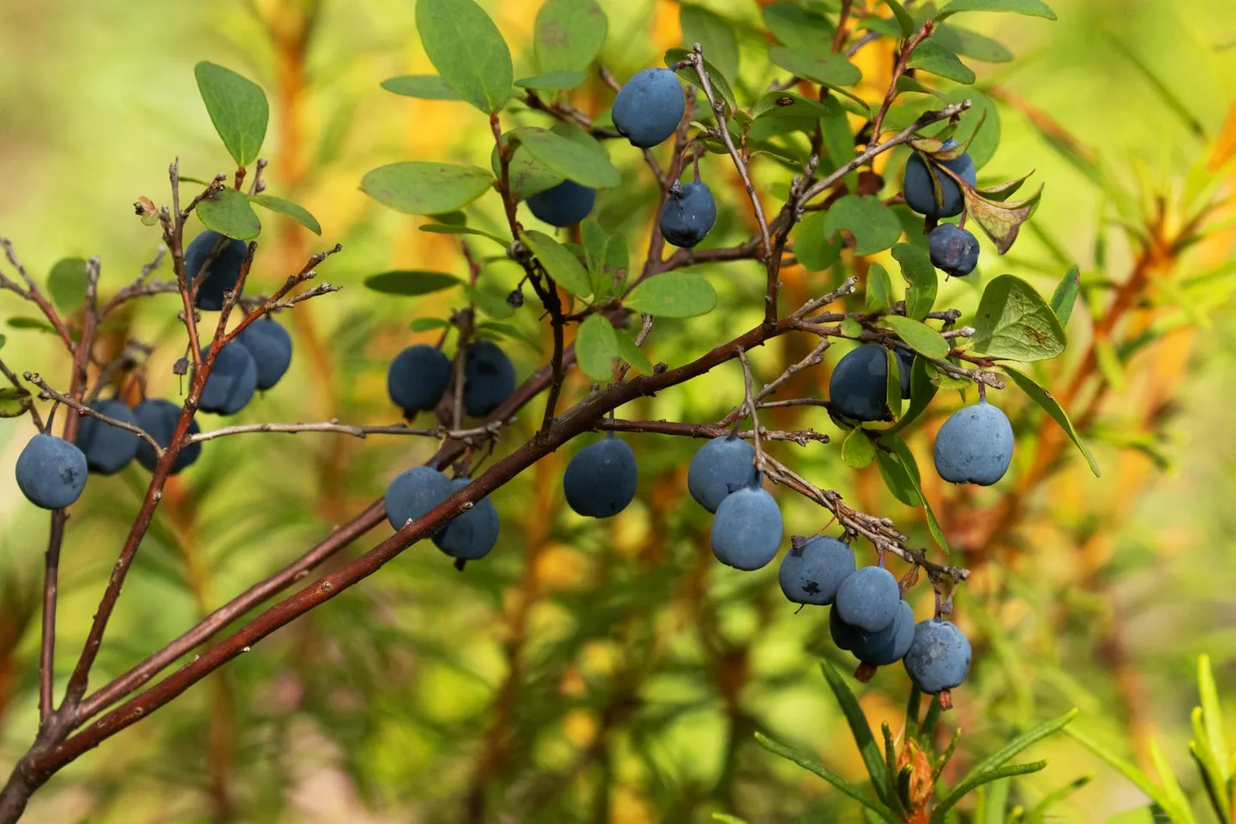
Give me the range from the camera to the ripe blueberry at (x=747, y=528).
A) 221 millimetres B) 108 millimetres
A)
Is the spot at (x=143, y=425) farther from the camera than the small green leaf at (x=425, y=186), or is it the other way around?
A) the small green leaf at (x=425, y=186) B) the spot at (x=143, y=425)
B)
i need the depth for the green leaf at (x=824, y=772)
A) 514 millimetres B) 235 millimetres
B)
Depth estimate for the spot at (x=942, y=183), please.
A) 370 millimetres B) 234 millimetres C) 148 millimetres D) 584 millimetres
B)
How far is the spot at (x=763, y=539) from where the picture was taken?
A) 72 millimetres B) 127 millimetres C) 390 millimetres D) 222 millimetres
D)
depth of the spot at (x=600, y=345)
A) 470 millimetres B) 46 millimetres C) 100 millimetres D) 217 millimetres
D)
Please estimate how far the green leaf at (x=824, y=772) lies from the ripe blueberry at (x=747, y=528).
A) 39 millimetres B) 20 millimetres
A)
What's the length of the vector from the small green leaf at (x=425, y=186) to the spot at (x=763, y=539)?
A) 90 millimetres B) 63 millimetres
B)
